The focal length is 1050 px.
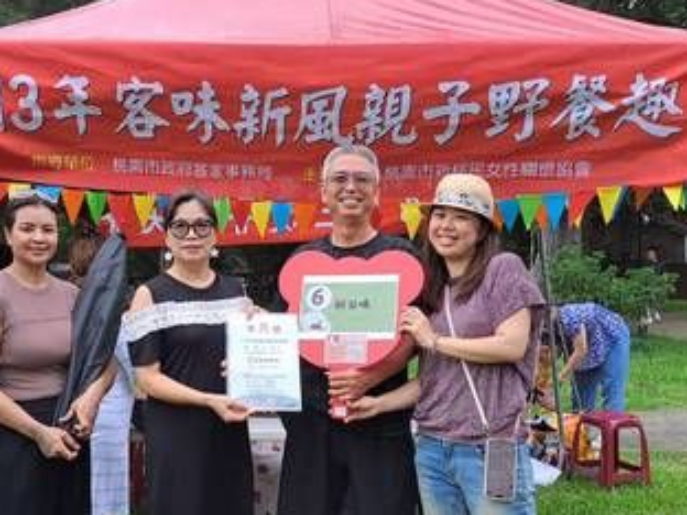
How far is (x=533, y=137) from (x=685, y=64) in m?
0.59

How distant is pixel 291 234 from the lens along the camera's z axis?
30.8 ft

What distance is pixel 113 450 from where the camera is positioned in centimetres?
425

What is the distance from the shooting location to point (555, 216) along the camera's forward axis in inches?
177

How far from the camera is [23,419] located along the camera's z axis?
317 centimetres

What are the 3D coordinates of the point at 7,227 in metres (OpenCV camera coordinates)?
(-1.10, -0.10, 3.35)

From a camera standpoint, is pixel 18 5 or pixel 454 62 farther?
pixel 18 5

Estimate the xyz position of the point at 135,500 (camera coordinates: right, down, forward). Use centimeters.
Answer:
(-123, 145, 607)

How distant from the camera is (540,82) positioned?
3.98m

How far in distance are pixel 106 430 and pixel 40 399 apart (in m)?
1.02

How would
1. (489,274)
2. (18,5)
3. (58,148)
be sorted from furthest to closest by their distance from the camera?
(18,5), (58,148), (489,274)

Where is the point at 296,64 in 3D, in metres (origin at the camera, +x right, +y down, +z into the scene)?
(-0.18, -0.70, 3.89)

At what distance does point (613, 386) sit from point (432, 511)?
15.7ft

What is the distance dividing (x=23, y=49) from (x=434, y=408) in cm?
196

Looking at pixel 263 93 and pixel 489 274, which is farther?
pixel 263 93

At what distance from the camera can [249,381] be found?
3.20m

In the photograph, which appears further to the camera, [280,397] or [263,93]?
[263,93]

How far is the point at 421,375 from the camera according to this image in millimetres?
3208

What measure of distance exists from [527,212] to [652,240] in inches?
1435

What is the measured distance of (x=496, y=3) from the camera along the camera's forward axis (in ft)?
15.0

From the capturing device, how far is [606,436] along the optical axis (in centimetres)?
697

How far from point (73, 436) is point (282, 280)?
83 centimetres

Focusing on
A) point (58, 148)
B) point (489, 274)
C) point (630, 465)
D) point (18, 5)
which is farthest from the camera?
point (18, 5)
